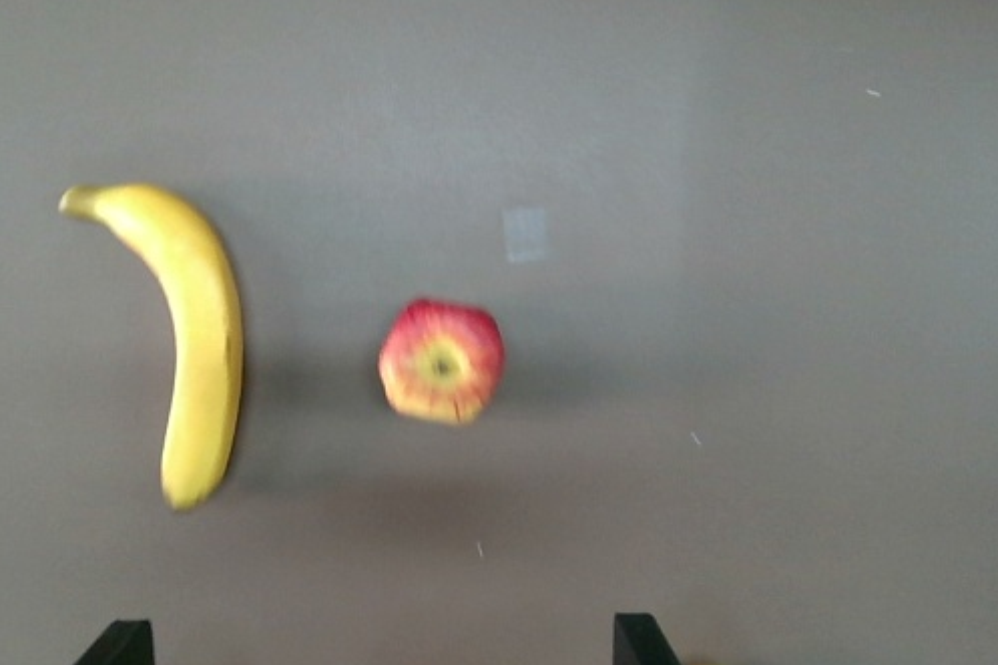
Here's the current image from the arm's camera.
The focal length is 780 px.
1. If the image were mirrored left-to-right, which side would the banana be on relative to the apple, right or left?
right
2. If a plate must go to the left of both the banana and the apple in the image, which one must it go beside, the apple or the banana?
the banana
